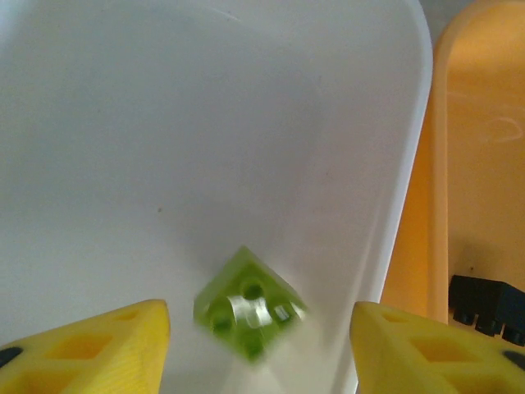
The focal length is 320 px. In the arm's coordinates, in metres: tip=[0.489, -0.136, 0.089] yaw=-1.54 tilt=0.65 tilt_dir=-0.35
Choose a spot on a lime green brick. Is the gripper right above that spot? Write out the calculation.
Lime green brick: pixel (247, 307)
Going straight down, the gripper lands at: (231, 295)
Error right in the image ~ 0.007 m
Error up in the image ~ -0.004 m
Image right, in the arm's axes = (cos(yaw), sin(yaw)) = (cos(-1.54), sin(-1.54)) = (0.031, -1.000)
Image up, in the arm's axes = (-sin(yaw), cos(yaw)) = (1.000, 0.031)
Move = error right * image right + error up * image up = 0.007 * (0.031, -1.000) + (-0.004) * (1.000, 0.031) = (-0.004, -0.007) m
Goal = tip + move = (0.489, -0.136) + (-0.004, -0.007) = (0.485, -0.143) m
Length of the move = sqrt((-0.004)**2 + (-0.007)**2) = 0.008 m
Lined up (within 0.02 m)? 0.008 < 0.02, so yes
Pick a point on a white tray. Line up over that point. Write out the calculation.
White tray: pixel (175, 133)
Going straight down, the gripper lands at: (231, 295)
Error right in the image ~ -0.025 m
Error up in the image ~ 0.076 m
Image right, in the arm's axes = (cos(yaw), sin(yaw)) = (cos(-1.54), sin(-1.54)) = (0.031, -1.000)
Image up, in the arm's axes = (-sin(yaw), cos(yaw)) = (1.000, 0.031)
Move = error right * image right + error up * image up = -0.025 * (0.031, -1.000) + 0.076 * (1.000, 0.031) = (0.075, 0.027) m
Goal = tip + move = (0.489, -0.136) + (0.075, 0.027) = (0.564, -0.109) m
Length of the move = sqrt(0.075**2 + 0.027**2) = 0.080 m
Lined up to begin with (within 0.02 m)? 0.080 >= 0.02, so no
